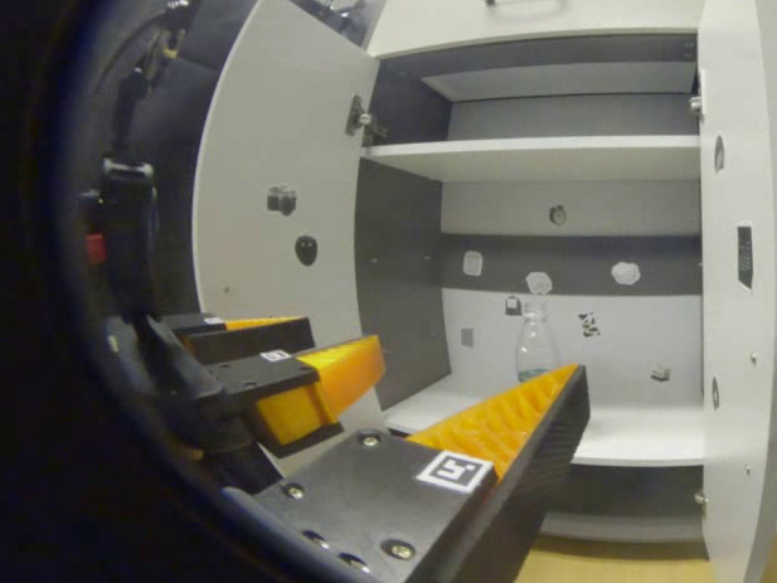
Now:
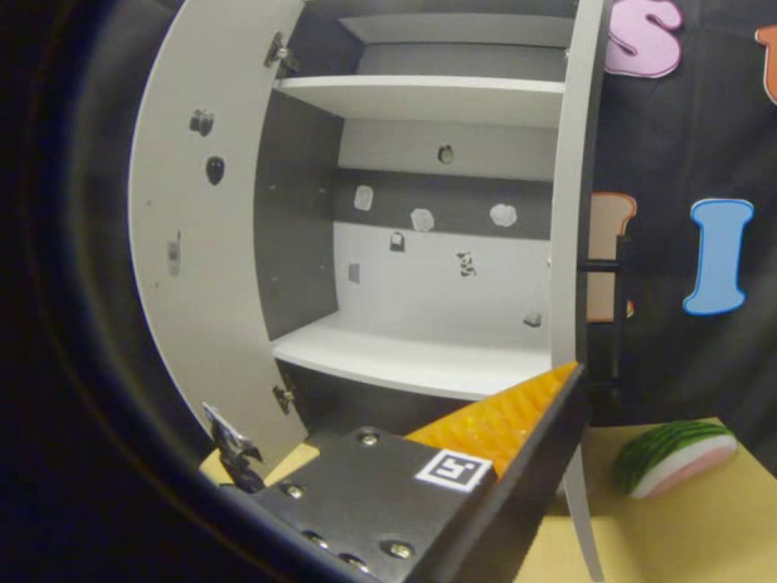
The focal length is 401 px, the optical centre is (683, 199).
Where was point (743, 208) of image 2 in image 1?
out of view
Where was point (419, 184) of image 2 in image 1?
[532, 247]
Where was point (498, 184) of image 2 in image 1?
[617, 242]
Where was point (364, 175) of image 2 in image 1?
[471, 241]
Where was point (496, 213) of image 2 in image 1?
[618, 271]
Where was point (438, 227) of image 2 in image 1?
[557, 289]
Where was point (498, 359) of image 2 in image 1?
[627, 417]
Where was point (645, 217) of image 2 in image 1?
hidden
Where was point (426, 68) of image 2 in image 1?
[522, 123]
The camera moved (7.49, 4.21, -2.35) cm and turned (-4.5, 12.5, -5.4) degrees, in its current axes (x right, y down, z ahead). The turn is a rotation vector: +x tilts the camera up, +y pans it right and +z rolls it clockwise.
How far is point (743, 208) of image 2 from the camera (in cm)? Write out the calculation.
Match in image 1: out of view, so can't triangulate
Depth by eye ≈ 93.2 cm
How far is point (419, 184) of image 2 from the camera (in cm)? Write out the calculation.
Match in image 1: (532, 247)
Lens distortion: too large to triangulate
Depth by eye ≈ 64.6 cm
